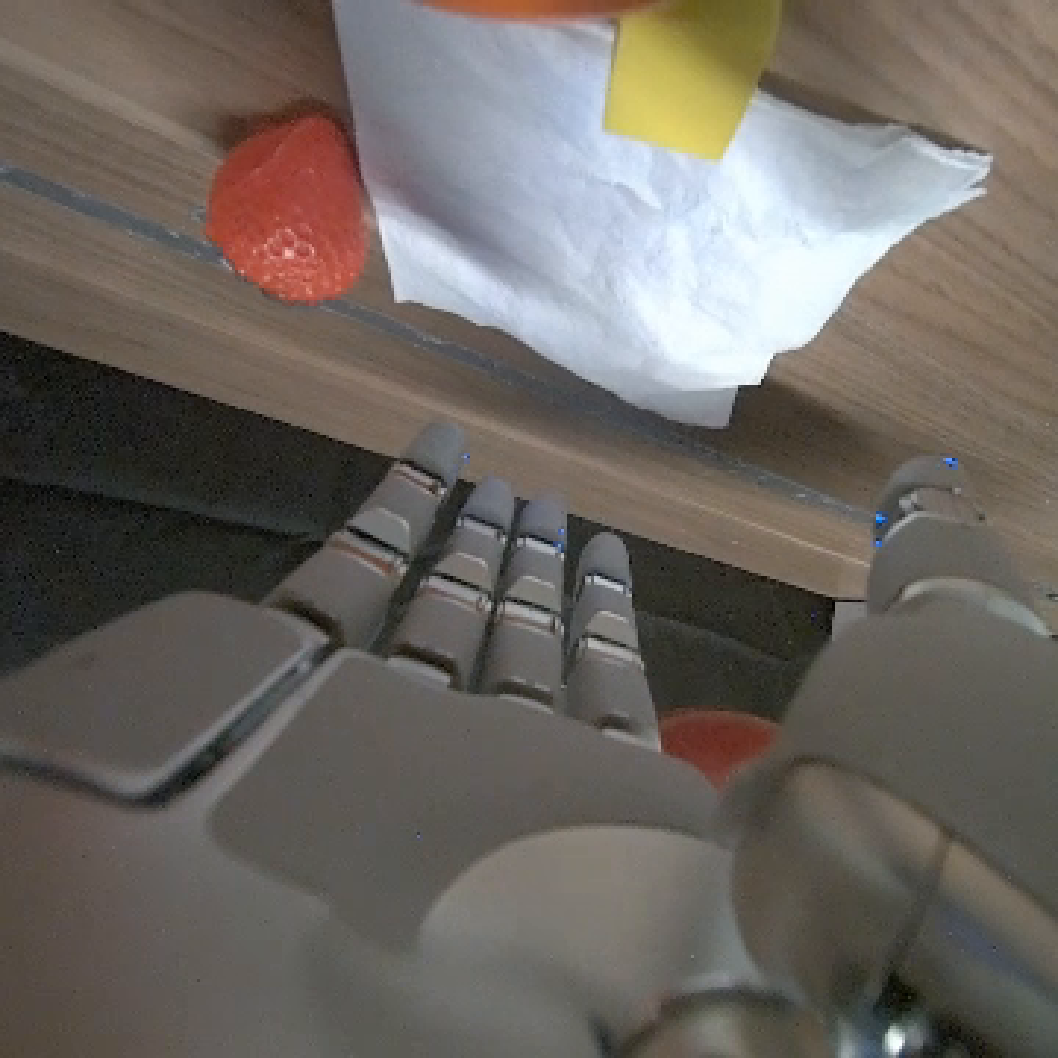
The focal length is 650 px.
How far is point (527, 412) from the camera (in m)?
0.38
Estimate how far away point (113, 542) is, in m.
0.46
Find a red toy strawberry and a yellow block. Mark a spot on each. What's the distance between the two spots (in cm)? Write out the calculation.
Red toy strawberry: pixel (292, 213), depth ≈ 17.7 cm
Yellow block: pixel (689, 69), depth ≈ 11.3 cm
Offset across the image ≈ 9.7 cm
Depth offset = 17.7 − 11.3 = 6.4 cm
Straight-line distance = √(offset across the image² + depth offset²) = √(9.7² + 6.4²) = 11.6 cm
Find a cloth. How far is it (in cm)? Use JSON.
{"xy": [624, 218], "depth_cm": 18.8}
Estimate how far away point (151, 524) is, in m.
0.47
